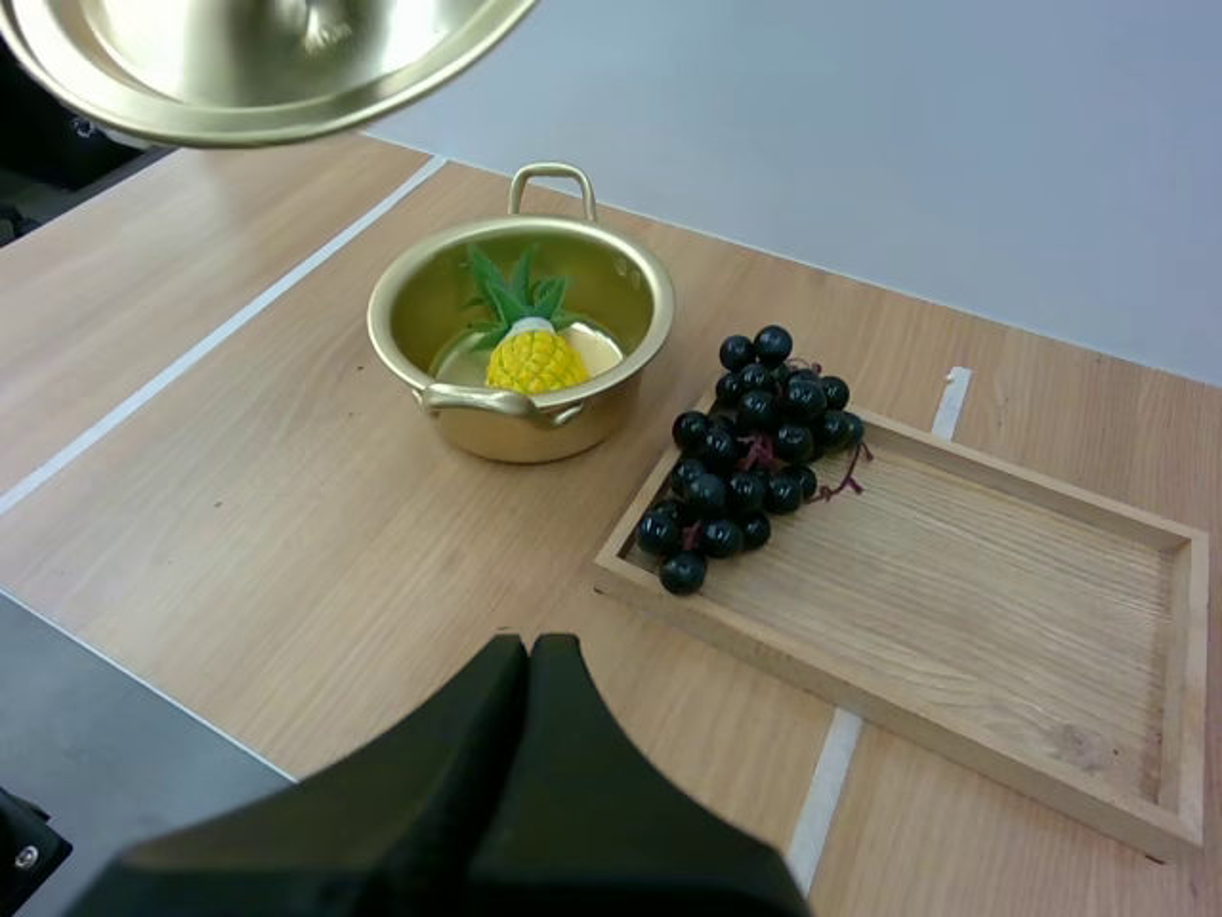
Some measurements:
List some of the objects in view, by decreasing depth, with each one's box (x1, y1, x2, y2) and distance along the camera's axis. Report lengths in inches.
- gold metal pot: [369, 162, 674, 462], 17.2 in
- yellow toy pineapple: [470, 246, 590, 394], 15.4 in
- black grape bunch: [638, 325, 873, 596], 14.8 in
- wooden tray: [596, 413, 1209, 860], 13.5 in

